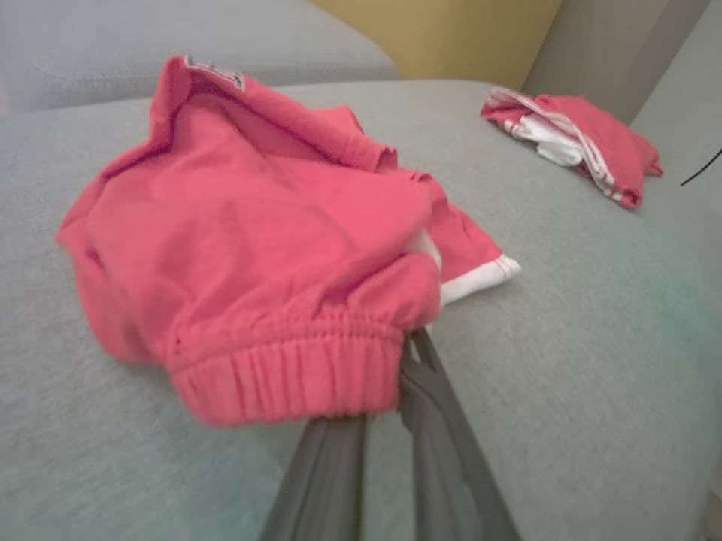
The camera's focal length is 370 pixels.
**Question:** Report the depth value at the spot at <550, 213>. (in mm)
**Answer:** 290mm.

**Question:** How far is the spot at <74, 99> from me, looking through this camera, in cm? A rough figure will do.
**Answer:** 42cm.

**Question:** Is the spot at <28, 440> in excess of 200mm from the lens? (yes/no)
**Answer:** No.

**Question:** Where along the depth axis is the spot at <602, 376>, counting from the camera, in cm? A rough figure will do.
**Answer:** 19cm.

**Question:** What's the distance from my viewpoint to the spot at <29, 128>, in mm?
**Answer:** 249mm.

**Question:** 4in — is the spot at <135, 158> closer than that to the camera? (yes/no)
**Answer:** No.

